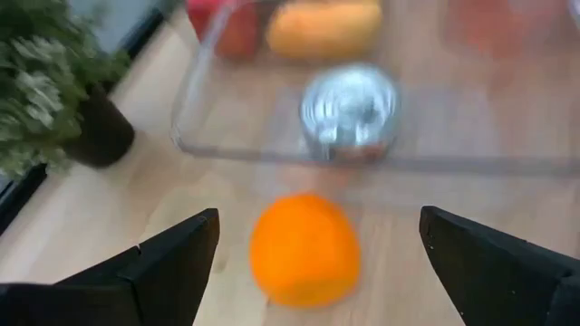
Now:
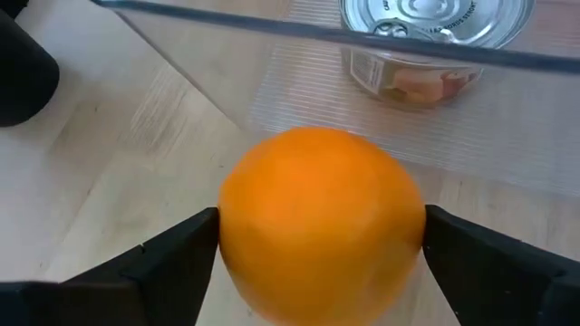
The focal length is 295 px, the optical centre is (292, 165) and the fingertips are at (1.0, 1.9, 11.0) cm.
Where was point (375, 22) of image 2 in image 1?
[318, 124]
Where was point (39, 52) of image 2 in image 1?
[122, 122]
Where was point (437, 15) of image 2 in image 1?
[353, 112]
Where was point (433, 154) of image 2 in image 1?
[362, 196]
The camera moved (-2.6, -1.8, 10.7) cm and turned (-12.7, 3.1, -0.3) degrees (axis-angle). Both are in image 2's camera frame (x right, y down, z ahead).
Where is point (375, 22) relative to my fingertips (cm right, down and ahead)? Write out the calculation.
Match in image 1: (318, 124)
Lens distortion: small
With the camera's turn undone = (318, 124) rotated by (12.7, -3.1, 0.3) degrees = (303, 54)
Disparity in x = 303 - 375 = -72 px
Pixels from centre = 303 - 292 = 11 px
Depth = (focal length * move right - pixels from centre * move ahead) / disparity = (295 * (-2.6) - 11 * 10.7) / (-72) = (-767 - 117.7) / (-72) = -884.7 / (-72) = 12.3 cm
Right of the camera = (x - centre x) * depth / focal length = (375 - 292) * 12.3 / 295 = 3.5 cm
Down from the camera = (y - centre y) * depth / focal length = (22 - 165) * 12.3 / 295 = -6.0 cm
Offset = (right, down, depth) - fingertips = (3.5, -6.0, 12.3) - (1.0, 1.9, 11.0) = (2.5, -7.9, 1.3) cm
Would closing now pinch that exact spot? no
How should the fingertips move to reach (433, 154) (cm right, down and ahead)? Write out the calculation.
Match in image 1: (362, 196)
Lens distortion: small
With the camera's turn undone = (362, 196) rotated by (12.7, -3.1, 0.3) degrees = (345, 131)
Disparity in x = 345 - 433 = -88 px
Pixels from centre = 345 - 292 = 53 px
Depth = (focal length * move right - pixels from centre * move ahead) / disparity = (295 * (-2.6) - 53 * 10.7) / (-88) = (-767 - 567.1) / (-88) = -1334.1 / (-88) = 15.2 cm
Right of the camera = (x - centre x) * depth / focal length = (433 - 292) * 15.2 / 295 = 7.3 cm
Down from the camera = (y - centre y) * depth / focal length = (154 - 165) * 15.2 / 295 = -0.6 cm
Offset = (right, down, depth) - fingertips = (7.3, -0.6, 15.2) - (1.0, 1.9, 11.0) = (6.3, -2.5, 4.2) cm
Would closing now pinch that exact spot? no
